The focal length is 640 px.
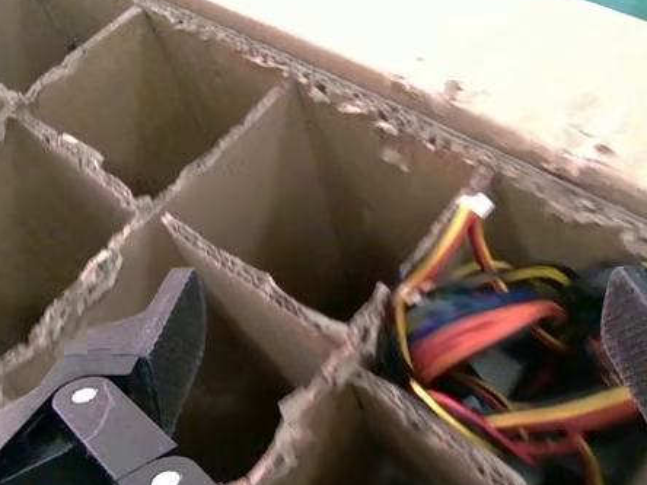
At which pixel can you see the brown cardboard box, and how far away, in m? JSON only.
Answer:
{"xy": [465, 28], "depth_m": 0.258}

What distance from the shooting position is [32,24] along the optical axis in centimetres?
36.0

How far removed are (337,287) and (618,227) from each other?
16.8 centimetres

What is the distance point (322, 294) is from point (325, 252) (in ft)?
0.086

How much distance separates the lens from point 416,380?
0.612 feet

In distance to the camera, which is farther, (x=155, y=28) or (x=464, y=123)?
(x=155, y=28)

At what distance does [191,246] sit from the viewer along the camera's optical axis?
0.221 meters

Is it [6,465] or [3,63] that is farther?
[3,63]

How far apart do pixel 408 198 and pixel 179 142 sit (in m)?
0.146

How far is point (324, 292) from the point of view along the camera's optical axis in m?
0.333

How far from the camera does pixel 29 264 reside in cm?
30.8

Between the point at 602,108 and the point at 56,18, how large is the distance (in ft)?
0.965

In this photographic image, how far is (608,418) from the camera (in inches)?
7.41

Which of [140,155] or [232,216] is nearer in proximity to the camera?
[232,216]

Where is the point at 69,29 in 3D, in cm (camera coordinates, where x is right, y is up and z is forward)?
(-14.0, 11.7, 36.0)

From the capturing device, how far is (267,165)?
265 mm

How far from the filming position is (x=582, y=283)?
208 millimetres

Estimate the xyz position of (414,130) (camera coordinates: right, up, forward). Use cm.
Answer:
(3.4, 4.1, 23.3)
